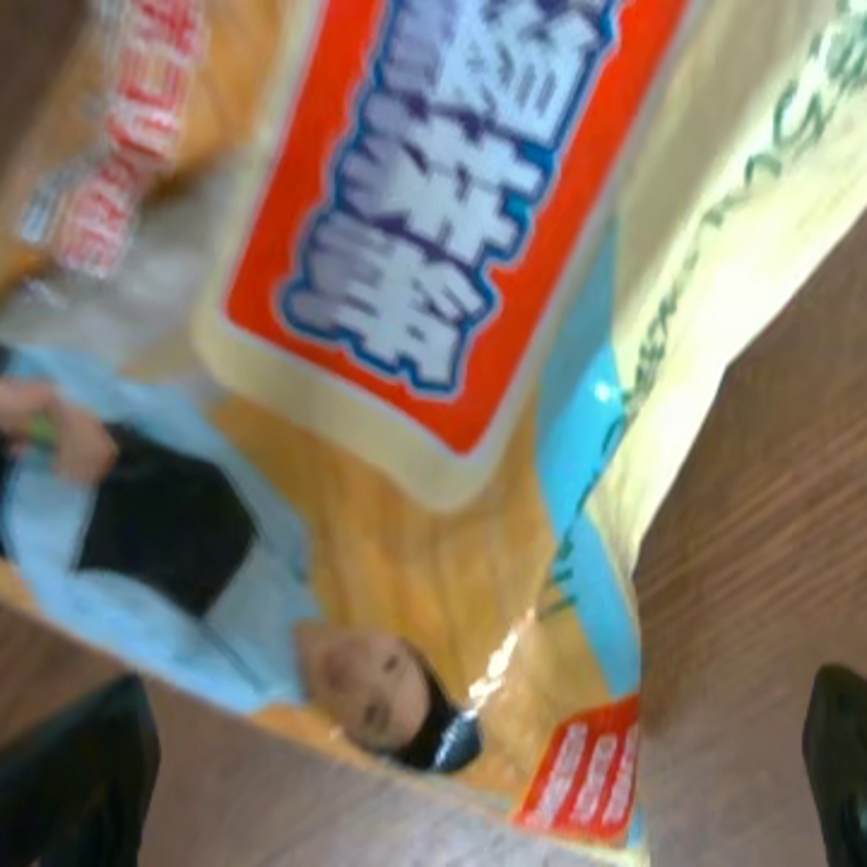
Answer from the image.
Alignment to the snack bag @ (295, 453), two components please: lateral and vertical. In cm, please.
left: 2.4 centimeters, up: 2.4 centimeters
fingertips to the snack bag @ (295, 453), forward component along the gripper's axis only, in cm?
approximately 2.2 centimeters
